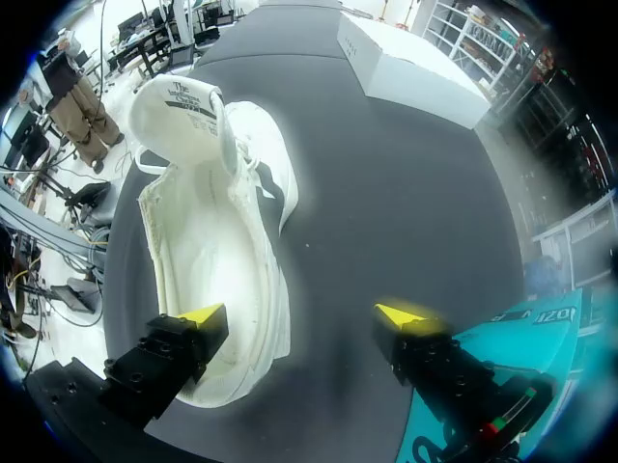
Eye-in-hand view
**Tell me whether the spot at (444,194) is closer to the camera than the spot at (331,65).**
yes

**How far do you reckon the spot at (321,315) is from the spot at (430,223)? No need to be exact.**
approx. 0.18 m

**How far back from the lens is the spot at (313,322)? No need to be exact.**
approx. 0.18 m

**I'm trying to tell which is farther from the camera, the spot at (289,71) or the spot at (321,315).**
the spot at (289,71)

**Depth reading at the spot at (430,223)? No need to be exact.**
approx. 0.22 m

